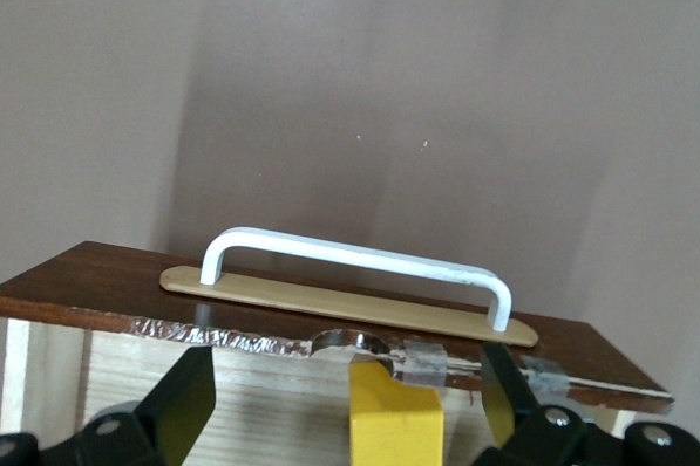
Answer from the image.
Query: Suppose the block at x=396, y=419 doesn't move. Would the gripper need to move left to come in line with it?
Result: nope
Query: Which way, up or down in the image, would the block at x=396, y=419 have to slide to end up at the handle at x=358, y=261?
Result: up
